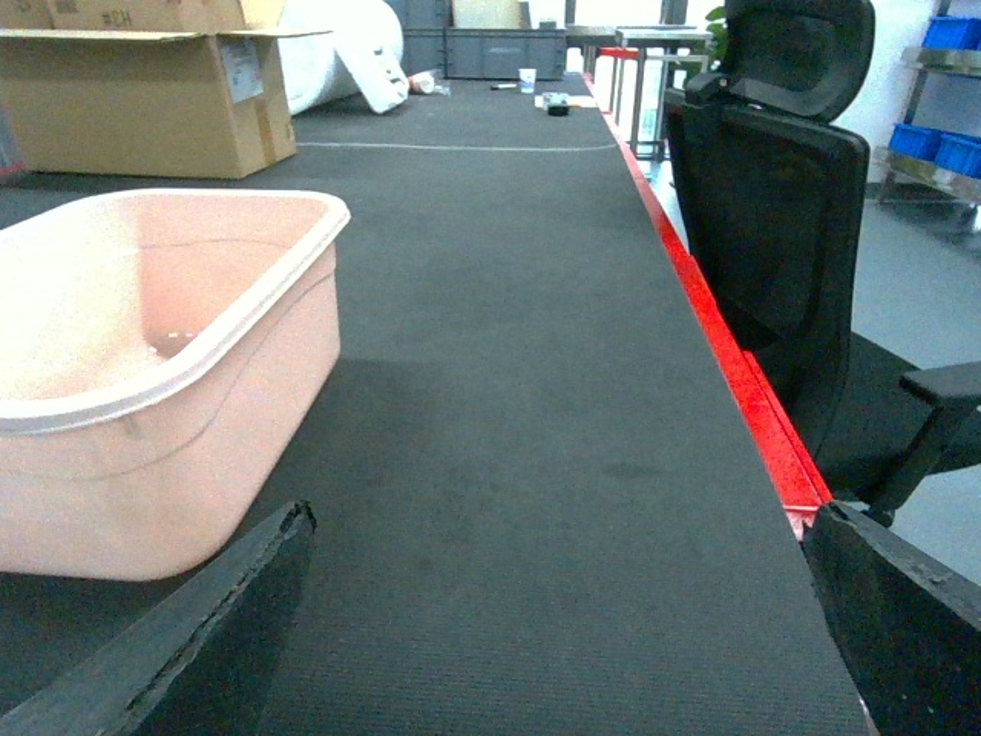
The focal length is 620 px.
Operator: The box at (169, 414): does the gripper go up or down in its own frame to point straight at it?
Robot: down
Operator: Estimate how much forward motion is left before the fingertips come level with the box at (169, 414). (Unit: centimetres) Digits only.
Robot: 16.1
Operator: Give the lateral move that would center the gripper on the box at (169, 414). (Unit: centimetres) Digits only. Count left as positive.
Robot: 16.6
